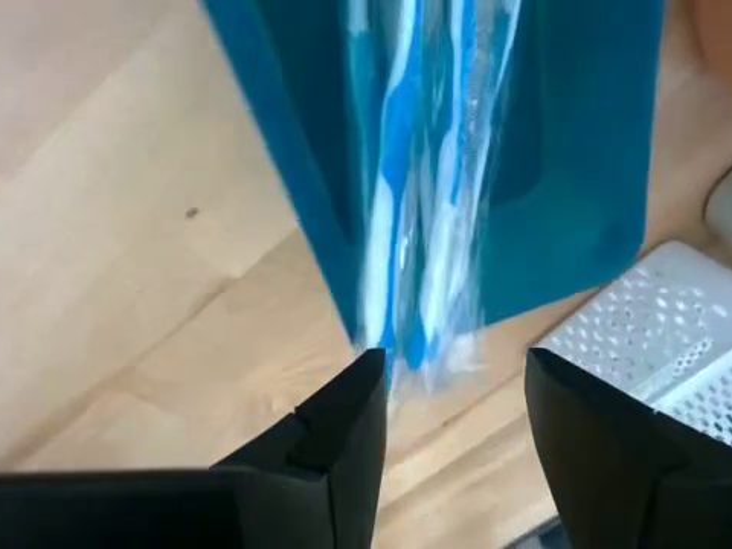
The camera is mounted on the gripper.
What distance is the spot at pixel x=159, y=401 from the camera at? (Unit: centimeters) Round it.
30 cm
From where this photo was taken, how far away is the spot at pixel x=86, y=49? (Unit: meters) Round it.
0.18 m
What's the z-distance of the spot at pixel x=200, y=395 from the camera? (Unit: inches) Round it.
12 in
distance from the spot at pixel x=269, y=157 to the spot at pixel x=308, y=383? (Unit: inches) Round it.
6 in
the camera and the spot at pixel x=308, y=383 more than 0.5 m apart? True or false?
false
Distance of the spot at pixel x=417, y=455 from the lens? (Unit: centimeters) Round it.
40 cm
